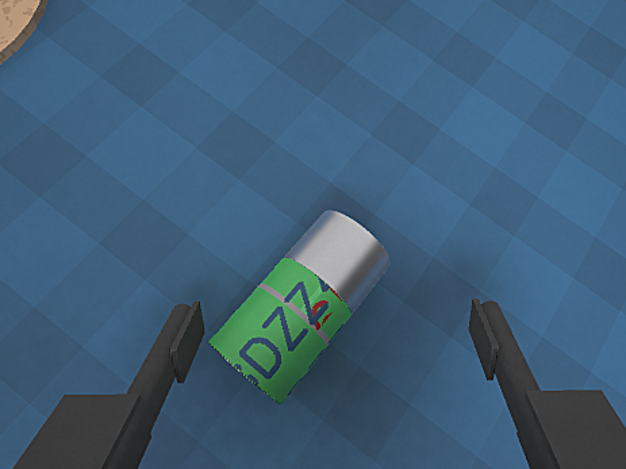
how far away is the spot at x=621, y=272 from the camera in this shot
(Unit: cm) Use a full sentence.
The camera is separated from the spot at x=621, y=272 by 15.9 cm.
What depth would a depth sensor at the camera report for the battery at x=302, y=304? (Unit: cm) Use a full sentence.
The battery at x=302, y=304 appears at a camera distance of 12.3 cm.
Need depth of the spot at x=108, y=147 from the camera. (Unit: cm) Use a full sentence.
The depth of the spot at x=108, y=147 is 16.1 cm.
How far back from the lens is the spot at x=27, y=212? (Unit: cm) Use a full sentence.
From where the picture was taken, the spot at x=27, y=212 is about 15.3 cm away.
